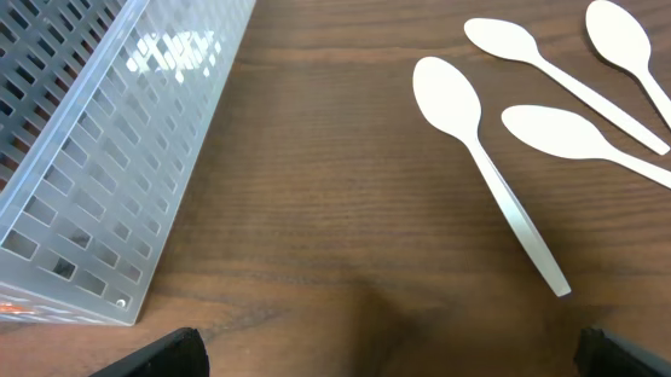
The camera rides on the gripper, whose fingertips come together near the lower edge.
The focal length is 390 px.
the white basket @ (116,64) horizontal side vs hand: left
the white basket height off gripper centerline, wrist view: 0.06 metres up
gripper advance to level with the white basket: 0.12 metres
